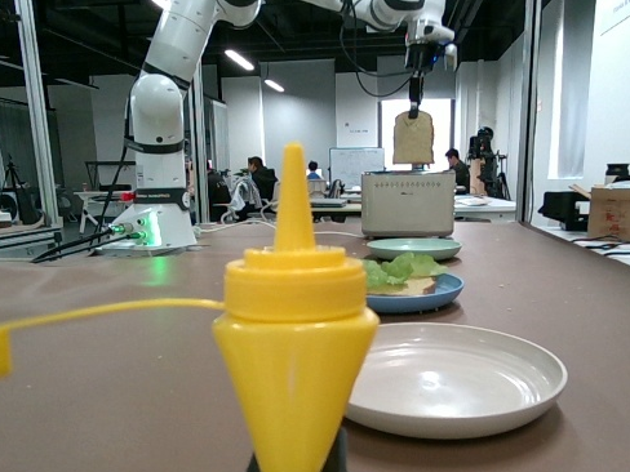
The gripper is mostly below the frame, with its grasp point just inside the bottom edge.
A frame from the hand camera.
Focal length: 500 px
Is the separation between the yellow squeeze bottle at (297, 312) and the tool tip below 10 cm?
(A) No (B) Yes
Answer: (B)
